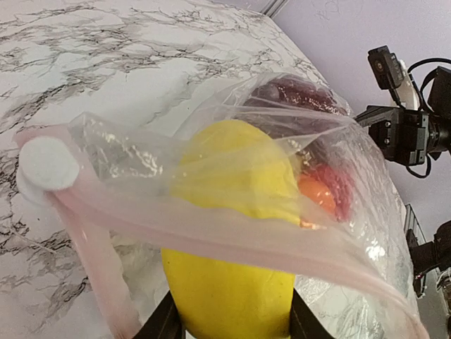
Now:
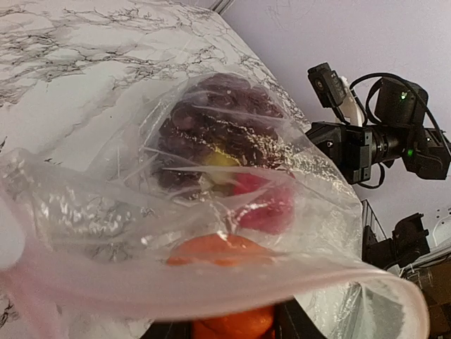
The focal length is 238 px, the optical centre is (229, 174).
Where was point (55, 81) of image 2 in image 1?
[133, 72]
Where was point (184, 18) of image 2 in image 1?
[240, 21]
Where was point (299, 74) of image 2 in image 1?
[349, 76]
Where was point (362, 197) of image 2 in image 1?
[405, 201]
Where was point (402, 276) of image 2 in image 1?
[439, 284]
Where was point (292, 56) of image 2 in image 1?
[341, 61]
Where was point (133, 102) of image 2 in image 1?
[207, 96]
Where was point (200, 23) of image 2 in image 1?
[255, 26]
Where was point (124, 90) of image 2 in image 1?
[197, 85]
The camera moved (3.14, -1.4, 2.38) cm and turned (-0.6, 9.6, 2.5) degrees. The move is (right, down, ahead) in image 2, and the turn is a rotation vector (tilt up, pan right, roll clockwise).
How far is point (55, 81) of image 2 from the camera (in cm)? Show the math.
In image 1: (133, 72)
Lens distortion: too large to triangulate
Depth ≈ 19.1 cm
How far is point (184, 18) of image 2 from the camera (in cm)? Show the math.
In image 1: (240, 21)
Lens distortion: too large to triangulate
Depth ≈ 43.7 cm
